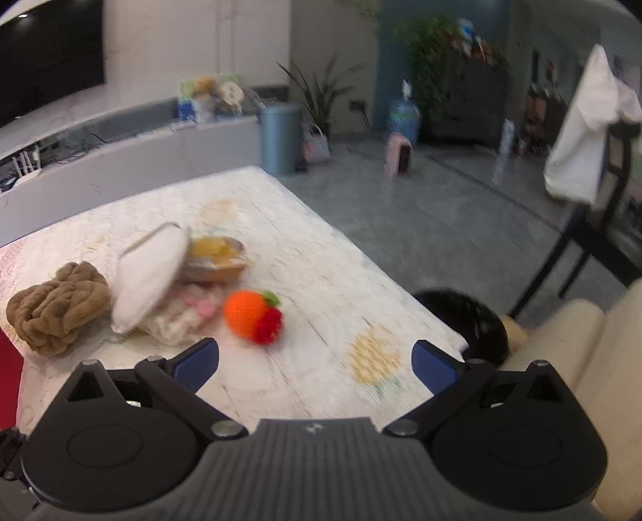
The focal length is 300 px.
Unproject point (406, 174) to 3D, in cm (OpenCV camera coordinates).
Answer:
(55.9, -59.8, 176.9)

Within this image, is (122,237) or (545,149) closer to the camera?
(122,237)

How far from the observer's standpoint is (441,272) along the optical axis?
1028mm

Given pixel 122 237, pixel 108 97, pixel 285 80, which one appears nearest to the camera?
pixel 122 237

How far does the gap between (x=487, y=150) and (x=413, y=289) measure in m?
2.725

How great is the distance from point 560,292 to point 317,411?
124.3 centimetres

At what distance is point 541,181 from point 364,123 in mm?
1747

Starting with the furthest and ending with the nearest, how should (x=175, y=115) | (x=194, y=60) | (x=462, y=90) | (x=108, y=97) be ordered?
(x=462, y=90) > (x=175, y=115) > (x=194, y=60) > (x=108, y=97)

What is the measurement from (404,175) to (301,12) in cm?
137.0

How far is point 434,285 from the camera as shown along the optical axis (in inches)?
38.23

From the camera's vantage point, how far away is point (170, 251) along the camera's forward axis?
24.8cm

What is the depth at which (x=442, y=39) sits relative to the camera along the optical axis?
1787 millimetres

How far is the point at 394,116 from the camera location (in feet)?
7.219

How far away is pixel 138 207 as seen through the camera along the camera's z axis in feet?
1.531

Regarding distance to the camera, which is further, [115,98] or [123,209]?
[115,98]

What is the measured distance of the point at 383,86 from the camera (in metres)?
2.141

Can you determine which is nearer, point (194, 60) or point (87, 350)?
point (87, 350)

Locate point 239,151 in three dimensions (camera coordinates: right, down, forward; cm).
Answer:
(-46.7, -70.9, 166.4)

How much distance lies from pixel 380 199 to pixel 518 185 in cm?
138.2

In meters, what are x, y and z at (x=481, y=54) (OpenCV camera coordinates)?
(1.664, -2.191, 2.112)

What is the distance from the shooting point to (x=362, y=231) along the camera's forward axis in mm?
1209

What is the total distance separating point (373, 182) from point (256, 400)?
155.8cm

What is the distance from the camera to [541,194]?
1.848 m
